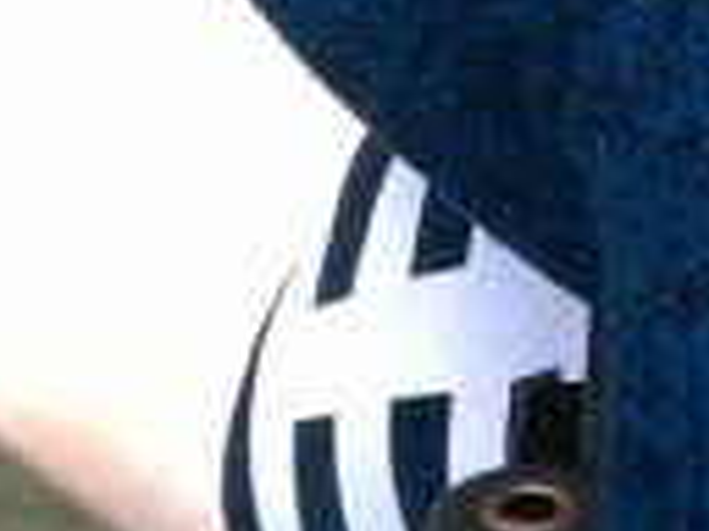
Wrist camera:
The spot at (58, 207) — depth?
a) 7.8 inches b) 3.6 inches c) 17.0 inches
c) 17.0 inches
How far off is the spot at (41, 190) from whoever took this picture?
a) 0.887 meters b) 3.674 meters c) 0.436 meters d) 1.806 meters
c) 0.436 meters
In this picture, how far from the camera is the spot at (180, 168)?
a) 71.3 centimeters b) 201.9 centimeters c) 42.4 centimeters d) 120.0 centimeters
c) 42.4 centimeters
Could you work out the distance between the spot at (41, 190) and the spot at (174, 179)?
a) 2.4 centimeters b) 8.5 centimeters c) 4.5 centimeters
c) 4.5 centimeters
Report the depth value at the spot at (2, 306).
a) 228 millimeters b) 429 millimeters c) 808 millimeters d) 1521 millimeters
b) 429 millimeters
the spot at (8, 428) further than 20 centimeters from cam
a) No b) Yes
b) Yes
